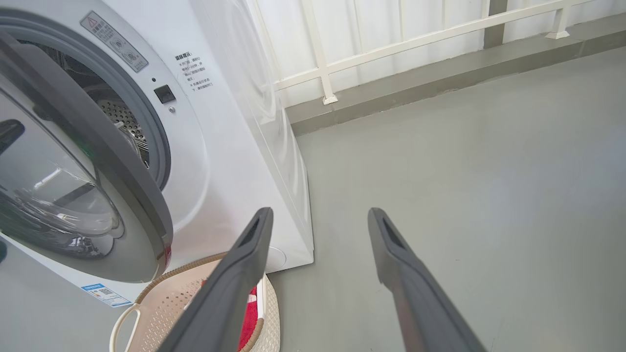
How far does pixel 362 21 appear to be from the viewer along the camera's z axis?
1.05m

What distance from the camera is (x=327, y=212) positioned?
69.7cm

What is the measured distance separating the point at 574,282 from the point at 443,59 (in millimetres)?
1111

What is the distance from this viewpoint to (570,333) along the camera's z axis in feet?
1.10

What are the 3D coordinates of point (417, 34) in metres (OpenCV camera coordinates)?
(0.484, -0.645, 1.081)

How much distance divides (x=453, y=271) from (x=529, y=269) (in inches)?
5.09

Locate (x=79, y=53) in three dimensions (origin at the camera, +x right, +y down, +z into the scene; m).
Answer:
(-0.295, -0.156, 0.291)

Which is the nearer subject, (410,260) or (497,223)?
(410,260)

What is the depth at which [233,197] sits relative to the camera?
428 millimetres

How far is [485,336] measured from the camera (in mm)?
371

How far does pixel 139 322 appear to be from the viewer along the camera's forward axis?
0.43m

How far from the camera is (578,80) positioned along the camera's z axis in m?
0.79

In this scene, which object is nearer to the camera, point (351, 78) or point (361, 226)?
point (361, 226)

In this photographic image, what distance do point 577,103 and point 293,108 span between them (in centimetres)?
105.7

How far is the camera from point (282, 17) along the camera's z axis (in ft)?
3.29

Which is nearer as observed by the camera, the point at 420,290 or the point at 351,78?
the point at 420,290

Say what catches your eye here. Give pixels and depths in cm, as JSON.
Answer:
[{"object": "white washing machine", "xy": [234, 147], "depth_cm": 37.2}, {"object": "small blue label", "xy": [105, 294], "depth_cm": 57.8}, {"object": "white railing", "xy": [416, 44], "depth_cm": 107.9}, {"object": "door", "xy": [97, 161], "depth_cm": 21.1}, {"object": "basket", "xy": [161, 303], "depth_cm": 49.9}]

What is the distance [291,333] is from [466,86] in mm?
1128
